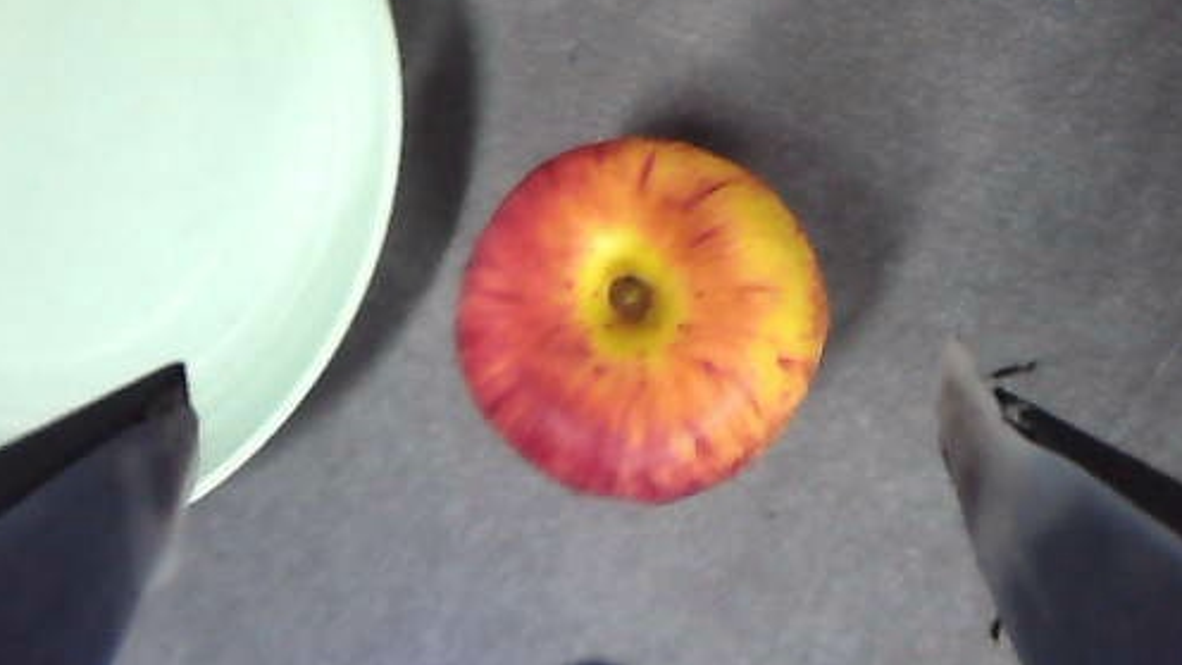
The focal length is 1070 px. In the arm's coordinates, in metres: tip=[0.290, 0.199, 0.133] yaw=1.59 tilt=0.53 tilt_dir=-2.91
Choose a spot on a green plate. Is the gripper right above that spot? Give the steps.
Green plate: at (101, 72)
Spot straight below the gripper: (616, 381)
Offset right in the image ≈ -0.137 m
Offset up in the image ≈ 0.075 m
Image right, in the arm's axes = (cos(yaw), sin(yaw)) = (cos(1.59), sin(1.59)) = (-0.019, 1.000)
Image up, in the arm's axes = (-sin(yaw), cos(yaw)) = (-1.000, -0.019)
Move = offset right × image right + offset up × image up = -0.137 × (-0.019, 1.000) + 0.075 × (-1.000, -0.019) = (-0.072, -0.138) m
Goal = tip + move = (0.290, 0.199) + (-0.072, -0.138) = (0.218, 0.061) m
Length of the move = √((-0.072)² + (-0.138)²) = 0.156 m
Lined up (within 0.02 m)? 0.156 ≥ 0.02, so no
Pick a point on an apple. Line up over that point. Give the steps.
Apple: at (642, 299)
Spot straight below the gripper: (616, 381)
Offset right in the image ≈ 0.004 m
Offset up in the image ≈ 0.015 m
Image right, in the arm's axes = (cos(yaw), sin(yaw)) = (cos(1.59), sin(1.59)) = (-0.019, 1.000)
Image up, in the arm's axes = (-sin(yaw), cos(yaw)) = (-1.000, -0.019)
Move = offset right × image right + offset up × image up = 0.004 × (-0.019, 1.000) + 0.015 × (-1.000, -0.019) = (-0.015, 0.004) m
Goal = tip + move = (0.290, 0.199) + (-0.015, 0.004) = (0.275, 0.203) m
Length of the move = √((-0.015)² + 0.004²) = 0.016 m
Lined up before moving (within 0.02 m)? 0.016 < 0.02, so yes
